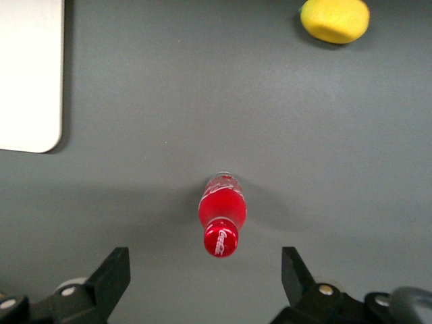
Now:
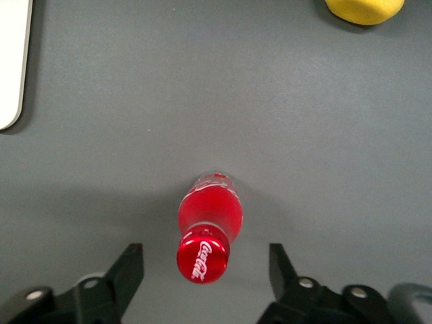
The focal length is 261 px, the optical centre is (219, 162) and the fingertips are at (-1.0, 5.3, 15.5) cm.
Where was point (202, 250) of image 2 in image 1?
[220, 235]
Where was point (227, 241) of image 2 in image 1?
[236, 229]
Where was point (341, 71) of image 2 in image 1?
[322, 82]
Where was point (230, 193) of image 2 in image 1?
[236, 193]
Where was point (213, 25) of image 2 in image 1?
[212, 52]
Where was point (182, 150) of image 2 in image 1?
[194, 157]
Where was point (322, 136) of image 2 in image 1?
[309, 137]
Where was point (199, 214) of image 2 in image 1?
[215, 211]
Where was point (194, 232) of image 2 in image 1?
[213, 224]
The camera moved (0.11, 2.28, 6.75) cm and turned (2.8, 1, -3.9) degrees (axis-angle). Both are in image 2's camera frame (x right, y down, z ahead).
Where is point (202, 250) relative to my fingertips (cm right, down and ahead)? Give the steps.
Match in image 1: (220, 235)
Lens distortion: small
Corrected for the turn = (220, 235) rotated by (-2.8, -1, 3.9) degrees = (210, 249)
Parallax in x = 210 - 202 = 8 px, too small to triangulate
Depth by eye ≈ 14.8 cm
Right of the camera = (x - centre x) · depth / focal length = (202 - 219) · 14.8 / 261 = -1.0 cm
Down from the camera = (y - centre y) · depth / focal length = (250 - 162) · 14.8 / 261 = 5.0 cm
Offset = (right, down, depth) - fingertips = (-1.0, 5.0, 14.8) - (-1.0, 5.3, 15.5) = (0.0, -0.3, -0.7) cm
Between the fingers? yes
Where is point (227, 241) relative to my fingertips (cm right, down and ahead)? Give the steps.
Match in image 1: (236, 229)
Lens distortion: small
Corrected for the turn = (236, 229) rotated by (-2.8, -1, 3.9) degrees = (227, 244)
Parallax in y = 244 - 241 = 3 px, too small to triangulate
Depth by eye ≈ 15.9 cm
Right of the camera = (x - centre x) · depth / focal length = (227 - 219) · 15.9 / 261 = 0.5 cm
Down from the camera = (y - centre y) · depth / focal length = (241 - 162) · 15.9 / 261 = 4.8 cm
Offset = (right, down, depth) - fingertips = (0.5, 4.8, 15.9) - (-1.0, 5.3, 15.5) = (1.5, -0.5, 0.4) cm
Between the fingers? yes
